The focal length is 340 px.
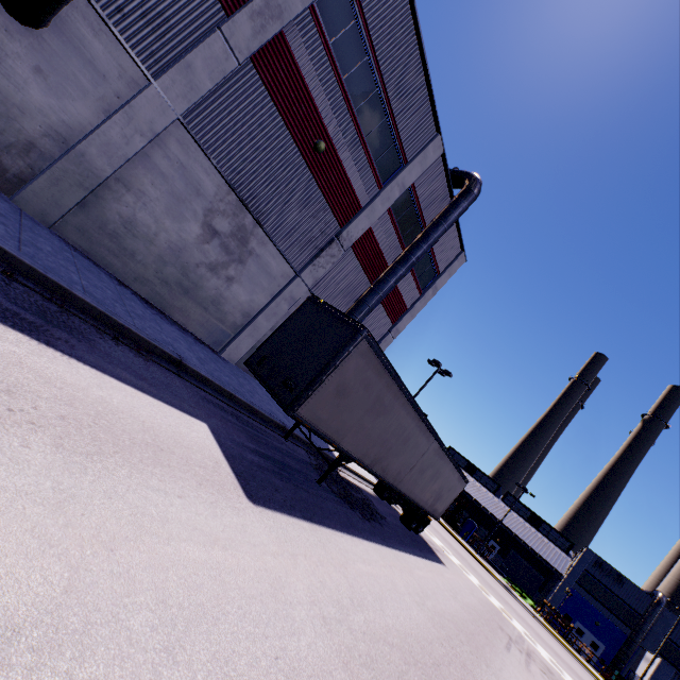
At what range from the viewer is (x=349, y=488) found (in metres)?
13.8

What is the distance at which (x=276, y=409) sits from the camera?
14266mm

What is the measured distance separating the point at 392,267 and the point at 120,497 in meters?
15.4

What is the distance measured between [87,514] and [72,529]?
24 cm

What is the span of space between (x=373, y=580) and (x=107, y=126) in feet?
43.1

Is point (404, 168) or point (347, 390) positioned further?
point (404, 168)

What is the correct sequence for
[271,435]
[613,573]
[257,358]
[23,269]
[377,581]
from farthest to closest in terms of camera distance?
1. [613,573]
2. [271,435]
3. [257,358]
4. [377,581]
5. [23,269]

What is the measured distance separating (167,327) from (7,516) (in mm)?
9056

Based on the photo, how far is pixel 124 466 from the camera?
13.0ft

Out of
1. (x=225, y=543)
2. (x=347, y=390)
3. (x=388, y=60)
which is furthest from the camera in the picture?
(x=388, y=60)

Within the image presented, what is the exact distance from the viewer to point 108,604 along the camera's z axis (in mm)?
2514

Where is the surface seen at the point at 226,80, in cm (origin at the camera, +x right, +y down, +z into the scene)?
(-353, -809, 1059)

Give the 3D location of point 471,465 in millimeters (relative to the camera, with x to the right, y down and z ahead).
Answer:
(24157, 23179, 62594)

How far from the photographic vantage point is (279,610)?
13.1 ft

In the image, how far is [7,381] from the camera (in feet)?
11.9

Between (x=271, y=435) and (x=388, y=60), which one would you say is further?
(x=388, y=60)

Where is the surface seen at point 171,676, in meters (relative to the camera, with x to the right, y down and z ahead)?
(-1.21, 2.41, 2.43)

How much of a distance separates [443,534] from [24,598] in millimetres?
34842

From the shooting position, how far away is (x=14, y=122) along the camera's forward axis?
8.34 metres

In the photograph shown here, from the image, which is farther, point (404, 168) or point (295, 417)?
point (404, 168)

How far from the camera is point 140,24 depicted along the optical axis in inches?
351

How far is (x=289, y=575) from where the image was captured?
4.79 m

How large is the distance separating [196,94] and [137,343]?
7744mm
